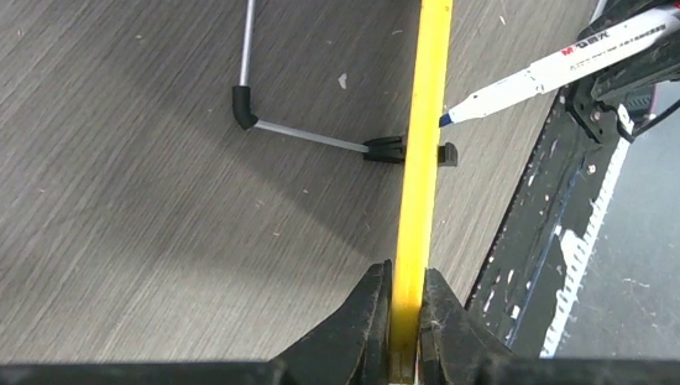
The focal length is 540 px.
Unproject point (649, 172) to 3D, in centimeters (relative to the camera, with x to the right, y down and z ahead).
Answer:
(37.0, -2.4, 59.5)

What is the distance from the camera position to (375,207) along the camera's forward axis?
39.0cm

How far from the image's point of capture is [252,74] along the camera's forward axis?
1.135ft

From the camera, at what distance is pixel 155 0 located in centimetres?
31.8

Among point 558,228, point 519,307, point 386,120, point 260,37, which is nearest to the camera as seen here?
point 260,37

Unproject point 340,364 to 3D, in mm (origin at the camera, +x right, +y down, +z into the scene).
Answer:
(0, 26, 80)

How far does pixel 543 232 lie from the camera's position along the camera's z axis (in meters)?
0.49

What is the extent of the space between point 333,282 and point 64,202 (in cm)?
16.6

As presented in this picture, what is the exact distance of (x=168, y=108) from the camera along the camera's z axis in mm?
319

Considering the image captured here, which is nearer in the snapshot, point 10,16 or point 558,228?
point 10,16

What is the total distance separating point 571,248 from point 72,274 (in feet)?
1.41

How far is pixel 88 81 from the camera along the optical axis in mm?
299

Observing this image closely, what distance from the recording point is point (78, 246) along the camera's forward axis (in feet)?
0.96

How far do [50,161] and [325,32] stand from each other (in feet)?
0.61

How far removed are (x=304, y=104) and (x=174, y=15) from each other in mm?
92

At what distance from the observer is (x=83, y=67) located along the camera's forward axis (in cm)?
29.8

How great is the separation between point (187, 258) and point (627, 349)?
0.49 metres

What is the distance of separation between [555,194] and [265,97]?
30.4cm

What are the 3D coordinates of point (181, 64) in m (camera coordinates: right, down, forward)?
(-0.090, -0.073, 0.324)

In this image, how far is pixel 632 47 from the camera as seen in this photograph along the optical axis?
0.15m

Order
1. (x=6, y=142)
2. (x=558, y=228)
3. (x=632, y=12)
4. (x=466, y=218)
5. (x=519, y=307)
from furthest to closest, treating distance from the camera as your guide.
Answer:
(x=558, y=228) > (x=519, y=307) > (x=466, y=218) > (x=6, y=142) > (x=632, y=12)

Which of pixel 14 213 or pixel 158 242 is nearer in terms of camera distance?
pixel 14 213
